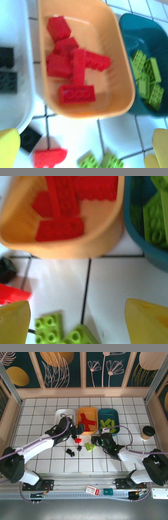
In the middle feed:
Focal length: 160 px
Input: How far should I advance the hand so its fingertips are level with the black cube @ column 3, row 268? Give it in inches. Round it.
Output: 5
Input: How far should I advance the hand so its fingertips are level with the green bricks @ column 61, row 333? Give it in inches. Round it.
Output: 2
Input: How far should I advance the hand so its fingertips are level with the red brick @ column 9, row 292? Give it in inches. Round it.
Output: 3
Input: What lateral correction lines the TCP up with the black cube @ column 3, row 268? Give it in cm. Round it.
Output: left 11
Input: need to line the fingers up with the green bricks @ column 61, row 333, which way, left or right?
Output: left
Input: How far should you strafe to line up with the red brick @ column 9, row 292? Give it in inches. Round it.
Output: left 3
